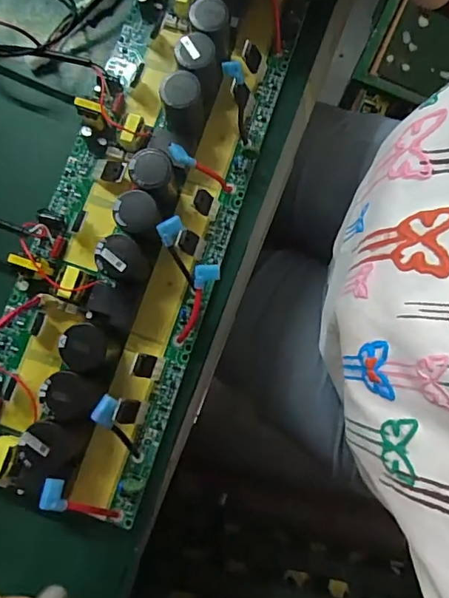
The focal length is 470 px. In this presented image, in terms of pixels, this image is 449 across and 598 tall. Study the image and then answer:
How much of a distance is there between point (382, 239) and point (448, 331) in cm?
6.9

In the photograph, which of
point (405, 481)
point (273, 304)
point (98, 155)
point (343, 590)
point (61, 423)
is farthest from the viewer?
point (343, 590)

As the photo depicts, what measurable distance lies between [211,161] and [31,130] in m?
0.145

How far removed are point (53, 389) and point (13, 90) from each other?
240mm

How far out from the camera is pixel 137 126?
33.2cm

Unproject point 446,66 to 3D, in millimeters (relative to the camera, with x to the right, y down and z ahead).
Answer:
(380, -401, 769)

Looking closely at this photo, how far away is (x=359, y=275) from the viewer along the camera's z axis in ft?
0.916

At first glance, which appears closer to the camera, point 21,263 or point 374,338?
point 374,338

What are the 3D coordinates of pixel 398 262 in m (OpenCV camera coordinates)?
(0.093, -0.021, 0.251)

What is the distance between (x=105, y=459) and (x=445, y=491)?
0.214 m

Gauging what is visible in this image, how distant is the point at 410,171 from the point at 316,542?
2.510ft

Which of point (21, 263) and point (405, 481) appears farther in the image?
point (21, 263)

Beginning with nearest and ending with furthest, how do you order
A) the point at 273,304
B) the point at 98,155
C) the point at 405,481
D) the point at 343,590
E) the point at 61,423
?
the point at 405,481, the point at 61,423, the point at 98,155, the point at 273,304, the point at 343,590

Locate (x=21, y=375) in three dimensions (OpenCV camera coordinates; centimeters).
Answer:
(-14.5, 5.3, 33.6)

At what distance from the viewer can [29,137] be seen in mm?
352

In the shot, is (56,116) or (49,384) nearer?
(49,384)

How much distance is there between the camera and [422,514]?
224 mm

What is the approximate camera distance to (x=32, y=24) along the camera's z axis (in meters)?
0.355

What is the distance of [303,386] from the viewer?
51.2 cm

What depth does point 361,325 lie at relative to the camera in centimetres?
26.7

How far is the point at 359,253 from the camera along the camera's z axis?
0.950 ft

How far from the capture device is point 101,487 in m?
0.326

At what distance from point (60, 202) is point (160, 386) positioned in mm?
157
